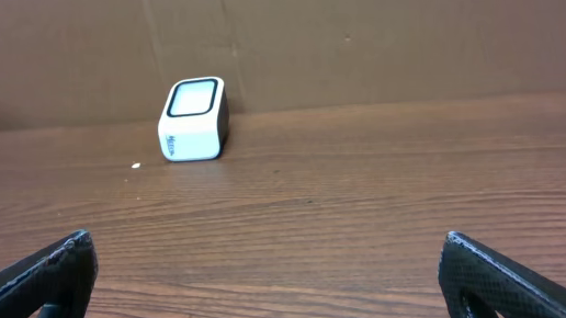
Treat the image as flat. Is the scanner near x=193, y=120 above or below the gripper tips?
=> Above
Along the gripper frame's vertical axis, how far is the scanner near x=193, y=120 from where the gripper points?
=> 141 mm down
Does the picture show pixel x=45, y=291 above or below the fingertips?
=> Below
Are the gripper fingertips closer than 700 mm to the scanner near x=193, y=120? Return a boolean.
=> True
